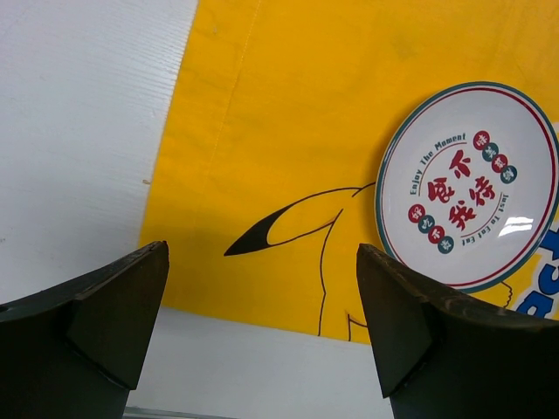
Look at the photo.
hand lateral shift for the plate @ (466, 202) (centimetres; positive means right): 19.6
remaining TCP advance to the yellow cloth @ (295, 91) (centimetres): 17.8
the yellow cloth left/right of gripper: right
